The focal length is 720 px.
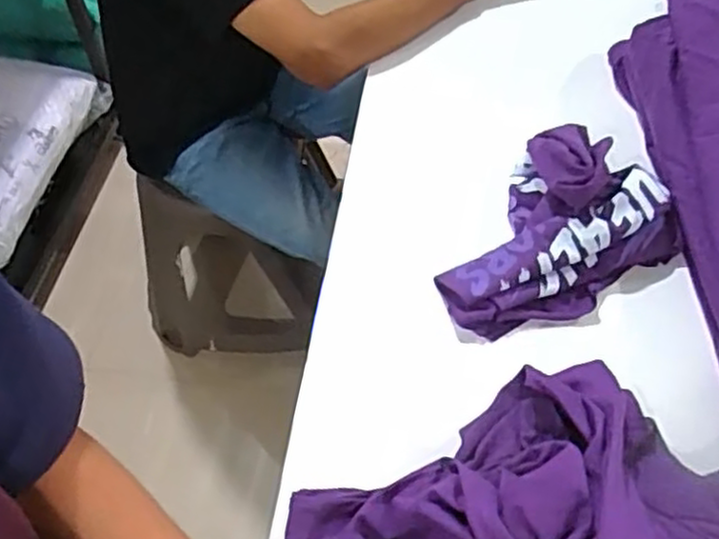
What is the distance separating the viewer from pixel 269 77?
110.5 centimetres

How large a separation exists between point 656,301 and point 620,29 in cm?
42.6

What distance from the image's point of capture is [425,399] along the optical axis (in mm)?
1254

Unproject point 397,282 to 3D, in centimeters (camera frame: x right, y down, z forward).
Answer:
(6.4, 2.2, 121.8)

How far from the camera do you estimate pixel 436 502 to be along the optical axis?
0.503 meters

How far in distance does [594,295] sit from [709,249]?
4.63 inches

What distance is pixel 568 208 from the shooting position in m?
0.683

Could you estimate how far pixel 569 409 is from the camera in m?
0.536

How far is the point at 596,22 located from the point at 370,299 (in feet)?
1.846

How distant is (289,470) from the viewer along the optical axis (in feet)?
4.304

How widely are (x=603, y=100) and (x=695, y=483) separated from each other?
0.537m

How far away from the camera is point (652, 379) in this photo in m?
0.661

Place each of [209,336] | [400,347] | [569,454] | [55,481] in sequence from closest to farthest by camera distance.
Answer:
[55,481] < [569,454] < [400,347] < [209,336]

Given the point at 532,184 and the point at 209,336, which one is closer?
the point at 532,184

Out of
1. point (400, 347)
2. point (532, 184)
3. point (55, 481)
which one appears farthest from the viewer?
point (400, 347)

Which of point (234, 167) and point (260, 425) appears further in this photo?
point (260, 425)

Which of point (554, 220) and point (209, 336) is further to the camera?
point (209, 336)

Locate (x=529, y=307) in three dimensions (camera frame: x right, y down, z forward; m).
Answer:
(0.157, 0.035, 0.669)

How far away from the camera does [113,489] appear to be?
402mm

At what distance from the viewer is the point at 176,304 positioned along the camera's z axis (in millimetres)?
1620

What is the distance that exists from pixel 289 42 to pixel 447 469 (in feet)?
1.956

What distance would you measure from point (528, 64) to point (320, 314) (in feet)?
1.811

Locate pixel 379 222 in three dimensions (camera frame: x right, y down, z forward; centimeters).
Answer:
(3.4, -7.9, 120.9)
